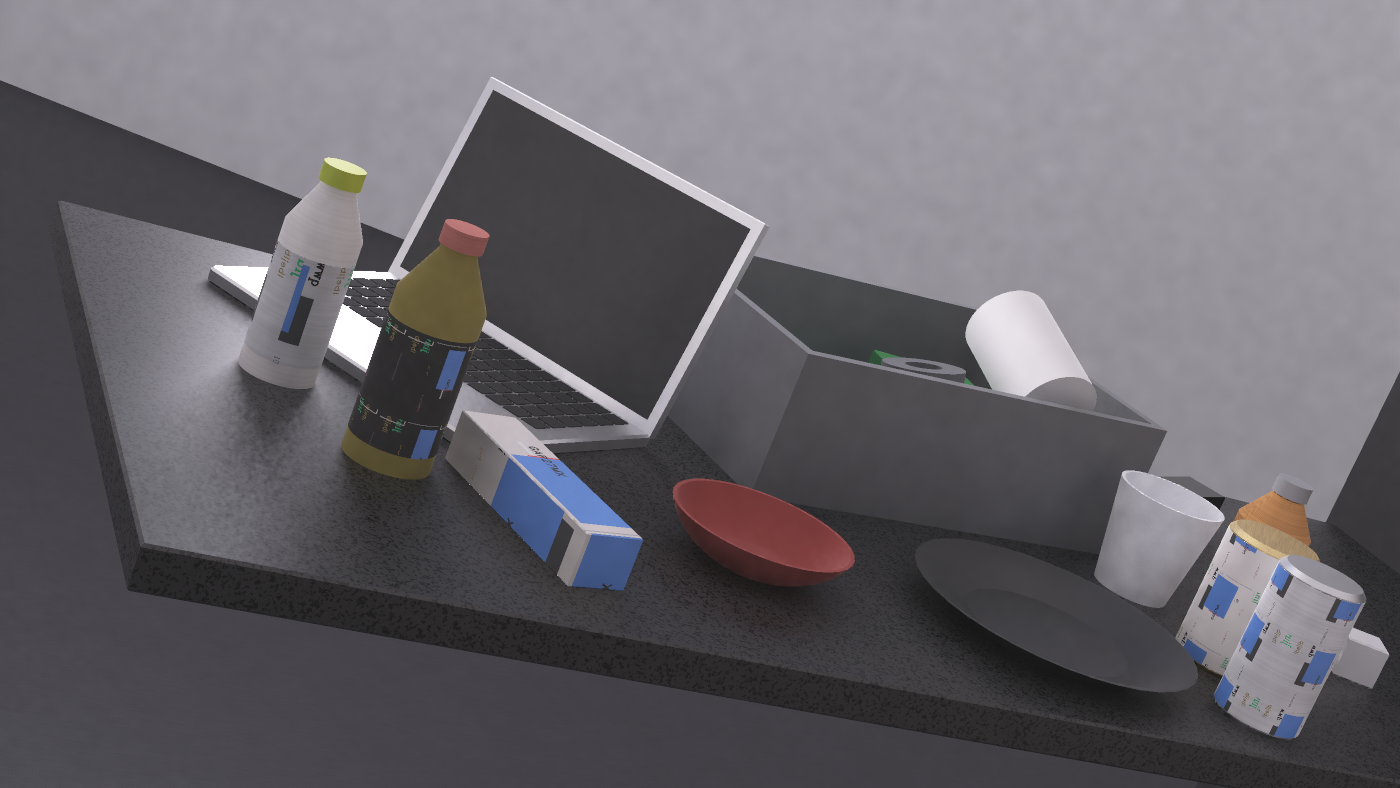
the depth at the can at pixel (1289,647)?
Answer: The distance between the lens and the can at pixel (1289,647) is 154cm.
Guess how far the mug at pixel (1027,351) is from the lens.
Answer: Seen from the camera, the mug at pixel (1027,351) lies at a depth of 179cm.
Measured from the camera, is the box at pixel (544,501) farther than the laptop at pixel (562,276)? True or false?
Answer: False.
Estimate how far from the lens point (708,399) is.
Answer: The z-distance from the camera to point (708,399) is 171cm.
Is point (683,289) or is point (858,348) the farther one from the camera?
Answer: Depth comparison of point (683,289) and point (858,348): the farther is point (858,348).
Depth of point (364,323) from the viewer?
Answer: As far as I can tell, point (364,323) is 164cm from the camera.
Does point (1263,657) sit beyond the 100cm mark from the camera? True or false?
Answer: True.
